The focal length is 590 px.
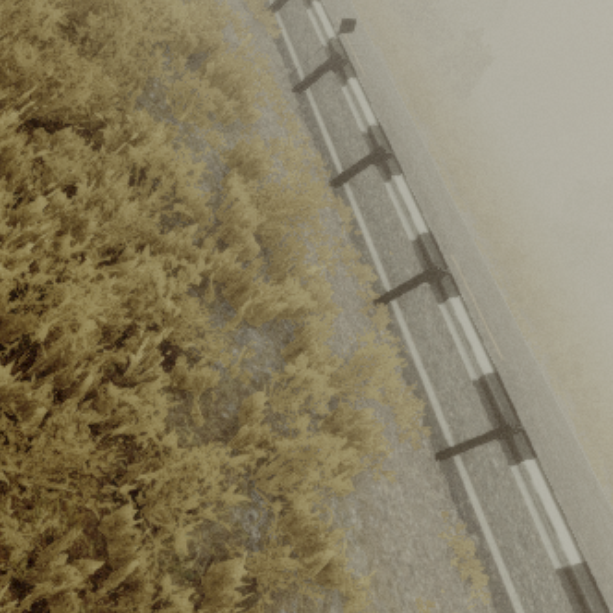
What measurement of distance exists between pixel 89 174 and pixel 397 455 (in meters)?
3.96

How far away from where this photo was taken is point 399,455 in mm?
6098

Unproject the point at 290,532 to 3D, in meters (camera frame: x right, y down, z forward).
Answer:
(-0.12, 1.54, 4.10)

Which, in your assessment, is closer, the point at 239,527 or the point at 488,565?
the point at 239,527

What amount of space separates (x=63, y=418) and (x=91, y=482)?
15.6 inches

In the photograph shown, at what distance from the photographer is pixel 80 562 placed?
2823mm

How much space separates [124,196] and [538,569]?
243 inches

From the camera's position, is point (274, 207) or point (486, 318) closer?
point (274, 207)

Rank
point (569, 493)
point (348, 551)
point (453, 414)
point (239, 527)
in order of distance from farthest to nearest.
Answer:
1. point (569, 493)
2. point (453, 414)
3. point (348, 551)
4. point (239, 527)

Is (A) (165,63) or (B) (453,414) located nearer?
(A) (165,63)

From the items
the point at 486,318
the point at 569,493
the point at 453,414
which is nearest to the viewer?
the point at 453,414

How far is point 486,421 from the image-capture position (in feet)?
26.8

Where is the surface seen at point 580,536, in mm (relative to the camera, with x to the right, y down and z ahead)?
(3926, 3298, 8891)

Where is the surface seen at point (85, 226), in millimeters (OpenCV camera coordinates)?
(-1513, -552, 3936)

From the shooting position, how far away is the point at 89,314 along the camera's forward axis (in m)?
3.09

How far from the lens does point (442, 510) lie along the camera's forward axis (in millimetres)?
6256

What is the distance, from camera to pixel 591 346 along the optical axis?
23656 mm

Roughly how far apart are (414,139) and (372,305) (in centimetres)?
920

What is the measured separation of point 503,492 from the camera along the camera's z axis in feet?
24.2

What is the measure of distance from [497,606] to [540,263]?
67.9 ft

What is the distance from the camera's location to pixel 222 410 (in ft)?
14.0

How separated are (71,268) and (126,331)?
3.21 feet
